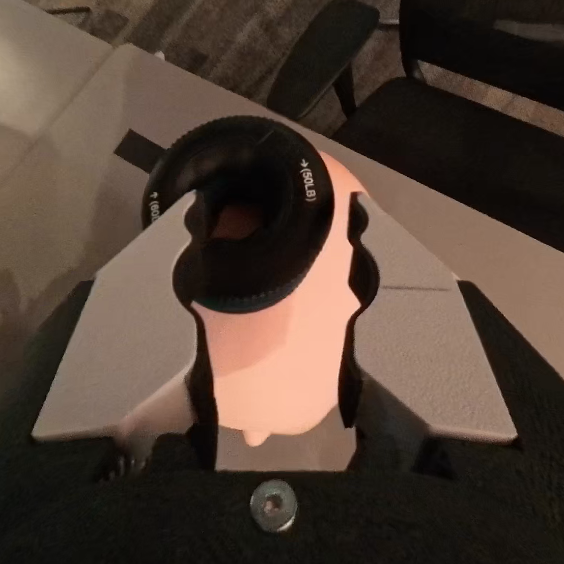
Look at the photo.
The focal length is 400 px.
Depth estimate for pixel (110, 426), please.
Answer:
It's about 6.6 cm away.
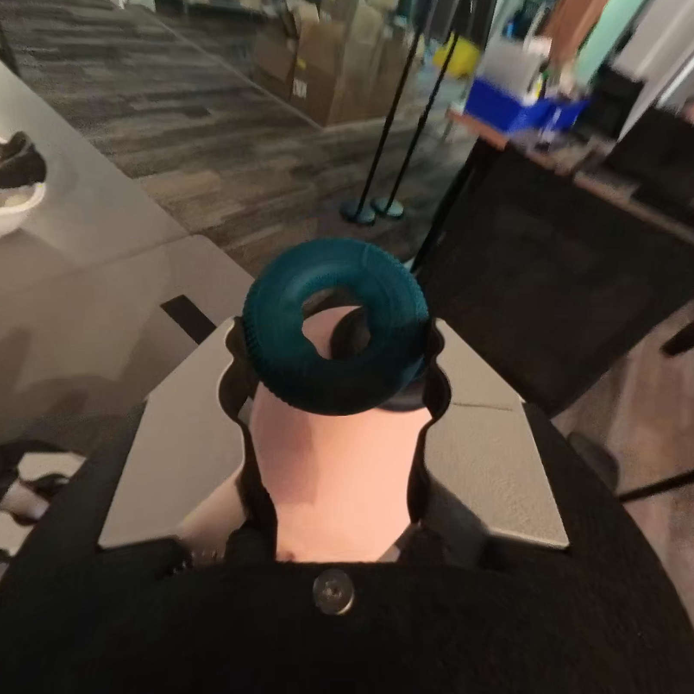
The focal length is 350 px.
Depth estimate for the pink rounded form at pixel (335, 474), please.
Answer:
It's about 22.1 cm away.
